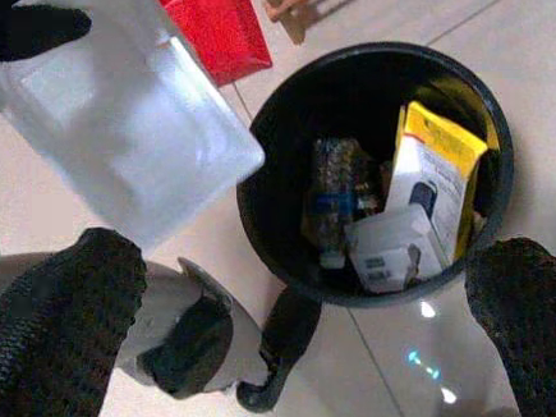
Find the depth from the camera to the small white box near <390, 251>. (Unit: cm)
60.2 cm
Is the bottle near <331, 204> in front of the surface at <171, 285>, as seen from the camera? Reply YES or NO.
NO
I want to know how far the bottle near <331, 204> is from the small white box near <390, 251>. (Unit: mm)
91 mm
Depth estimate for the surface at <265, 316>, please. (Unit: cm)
73.0 cm
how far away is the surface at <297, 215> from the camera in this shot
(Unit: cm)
64.5 cm
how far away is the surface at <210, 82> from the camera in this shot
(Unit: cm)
32.6 cm
